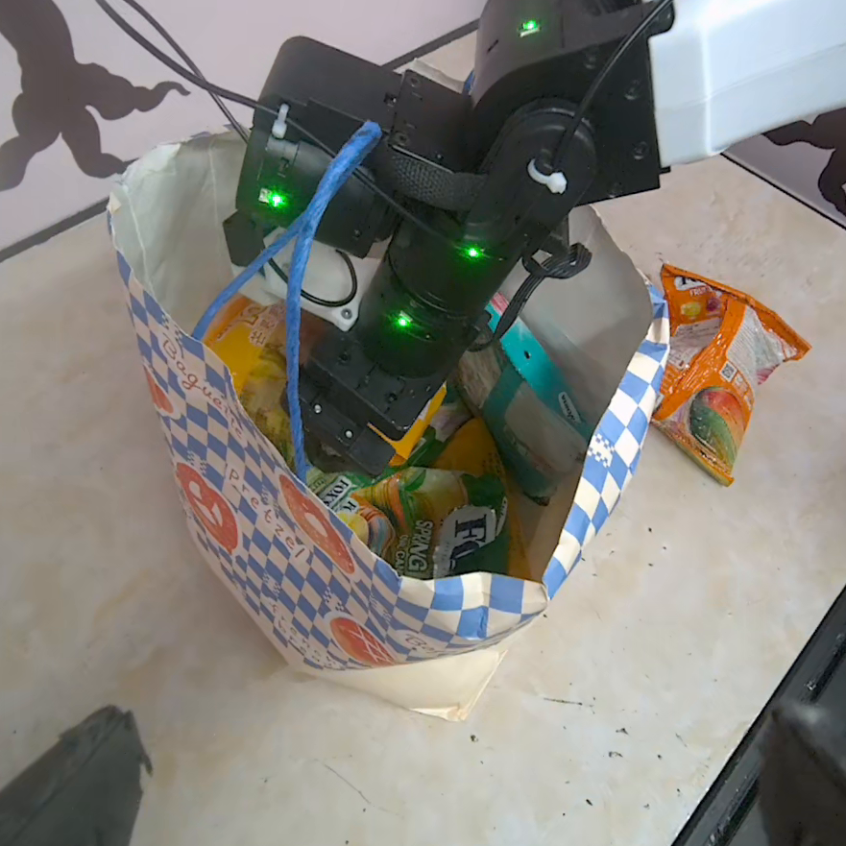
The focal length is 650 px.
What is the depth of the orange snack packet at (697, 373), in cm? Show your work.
Physical span: about 12.1 cm
Opposite edges: (664, 431), (743, 294)
Span in pixels = sqrt((743 - 664)^2 + (431 - 294)^2) = 158 px
Depth = focal length * physical span / span in pixels = 650 * 12.1 / 158 = 49.8 cm
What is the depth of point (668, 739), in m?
0.414
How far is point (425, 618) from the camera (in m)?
0.236
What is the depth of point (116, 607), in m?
0.444
